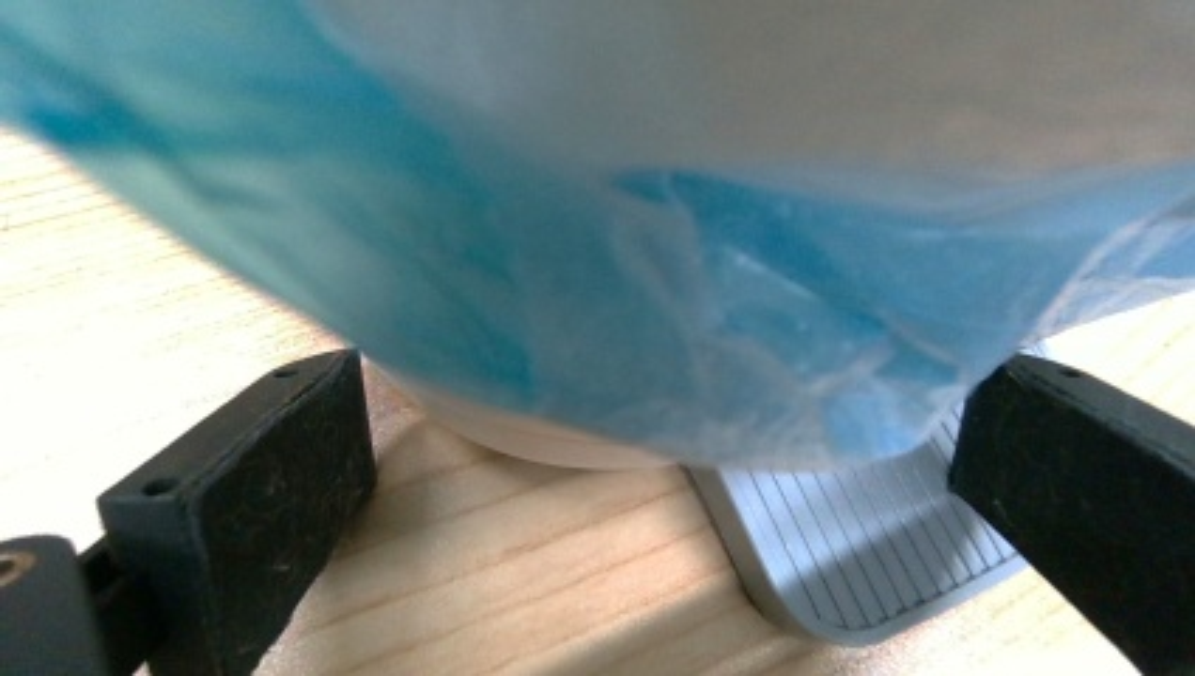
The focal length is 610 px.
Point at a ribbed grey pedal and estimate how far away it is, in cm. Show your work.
Pixel: (861, 561)
Opposite edges: (738, 574), (945, 491)
Apparent size = √((945 - 738)² + (574 - 491)²) = 223 px
True size ≈ 3.4 cm
Depth = focal length × true size / apparent size = 610 × 3.4 / 223 = 9.3 cm
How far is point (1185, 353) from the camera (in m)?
0.129
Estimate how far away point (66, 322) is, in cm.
10.4
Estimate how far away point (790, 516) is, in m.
0.096
